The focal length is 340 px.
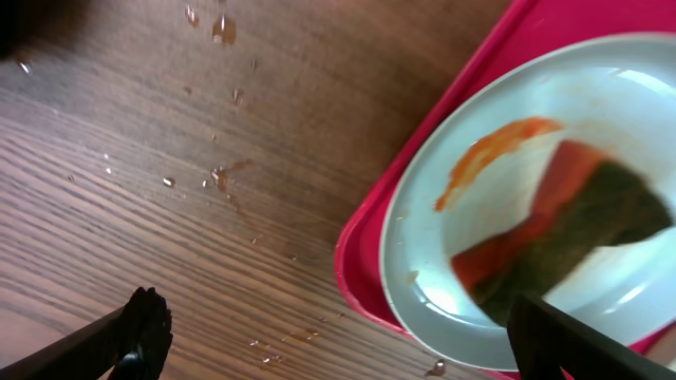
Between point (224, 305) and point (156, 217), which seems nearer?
point (156, 217)

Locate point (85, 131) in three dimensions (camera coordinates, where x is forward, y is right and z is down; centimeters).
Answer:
(15.7, -11.7, -2.8)

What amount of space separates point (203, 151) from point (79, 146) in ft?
0.188

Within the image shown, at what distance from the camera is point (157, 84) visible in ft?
0.490

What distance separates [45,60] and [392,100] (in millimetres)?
149

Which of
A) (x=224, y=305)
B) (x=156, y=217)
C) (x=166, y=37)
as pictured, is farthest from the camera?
(x=224, y=305)

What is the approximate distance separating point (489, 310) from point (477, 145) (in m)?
0.109

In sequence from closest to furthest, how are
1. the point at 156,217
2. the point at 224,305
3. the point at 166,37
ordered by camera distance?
the point at 166,37, the point at 156,217, the point at 224,305

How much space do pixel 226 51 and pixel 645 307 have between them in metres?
0.269

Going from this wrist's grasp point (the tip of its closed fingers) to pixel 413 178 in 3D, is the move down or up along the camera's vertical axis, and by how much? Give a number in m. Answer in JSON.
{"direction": "up", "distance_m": 0.040}

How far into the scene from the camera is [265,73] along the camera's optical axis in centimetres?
14.9

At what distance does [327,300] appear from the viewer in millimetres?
205

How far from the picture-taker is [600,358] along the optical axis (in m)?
0.062

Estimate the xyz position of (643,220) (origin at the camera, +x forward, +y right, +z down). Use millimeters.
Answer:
(184, 166, 16)

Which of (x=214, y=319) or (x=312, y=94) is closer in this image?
(x=312, y=94)

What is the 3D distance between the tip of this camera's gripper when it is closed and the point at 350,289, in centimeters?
8.5

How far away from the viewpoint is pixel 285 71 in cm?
14.9

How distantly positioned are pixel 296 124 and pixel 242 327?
0.134 meters

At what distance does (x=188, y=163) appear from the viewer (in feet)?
0.541

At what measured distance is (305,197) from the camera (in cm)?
17.5

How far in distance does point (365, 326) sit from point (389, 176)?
0.109 metres

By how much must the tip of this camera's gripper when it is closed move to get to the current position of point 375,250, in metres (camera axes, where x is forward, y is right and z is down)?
(0.083, 0.020, -0.003)

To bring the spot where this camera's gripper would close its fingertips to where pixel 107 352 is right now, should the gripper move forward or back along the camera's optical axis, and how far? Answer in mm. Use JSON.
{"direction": "back", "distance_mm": 24}

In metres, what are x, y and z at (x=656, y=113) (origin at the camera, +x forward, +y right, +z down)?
(0.158, 0.148, -0.036)

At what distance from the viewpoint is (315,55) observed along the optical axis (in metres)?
0.147

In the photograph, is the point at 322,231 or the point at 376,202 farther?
the point at 322,231

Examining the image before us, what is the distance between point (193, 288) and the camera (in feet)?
0.649
